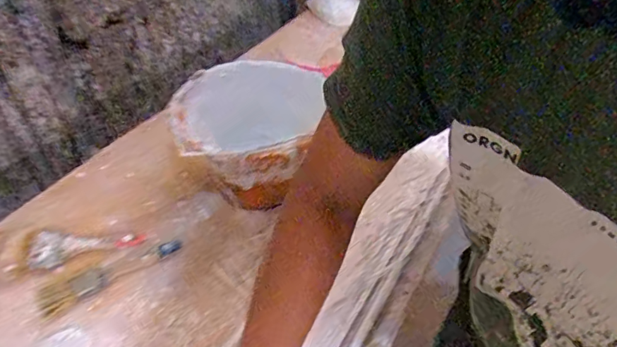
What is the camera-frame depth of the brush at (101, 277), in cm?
67.8
